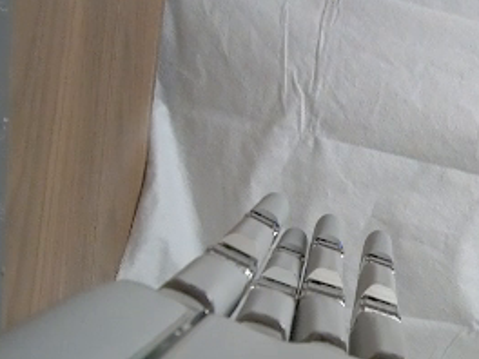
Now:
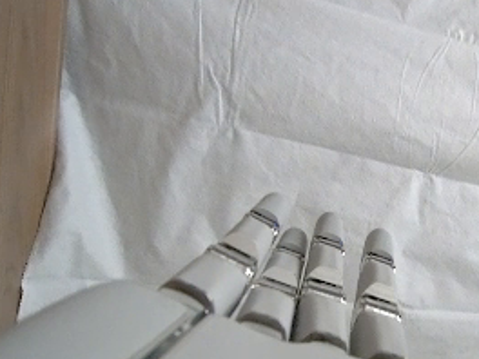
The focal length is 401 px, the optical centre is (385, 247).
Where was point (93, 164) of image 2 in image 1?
[180, 172]
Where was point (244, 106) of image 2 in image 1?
[325, 113]
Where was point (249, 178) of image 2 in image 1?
[327, 187]
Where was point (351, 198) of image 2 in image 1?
[429, 209]
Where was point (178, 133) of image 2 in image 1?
[261, 141]
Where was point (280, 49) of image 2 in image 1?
[363, 55]
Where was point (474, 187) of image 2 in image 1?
out of view
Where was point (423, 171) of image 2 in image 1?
out of view
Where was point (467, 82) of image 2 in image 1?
out of view
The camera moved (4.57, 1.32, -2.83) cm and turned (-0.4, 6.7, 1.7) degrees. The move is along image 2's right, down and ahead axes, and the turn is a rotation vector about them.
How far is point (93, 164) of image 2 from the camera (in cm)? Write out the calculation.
Match in image 1: (180, 172)
Lens distortion: small, but non-square pixels can throw off triangulation
Estimated depth ≈ 50.5 cm
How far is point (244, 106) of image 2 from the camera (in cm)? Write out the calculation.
Match in image 1: (325, 113)
Lens distortion: small, but non-square pixels can throw off triangulation
Estimated depth ≈ 53.6 cm
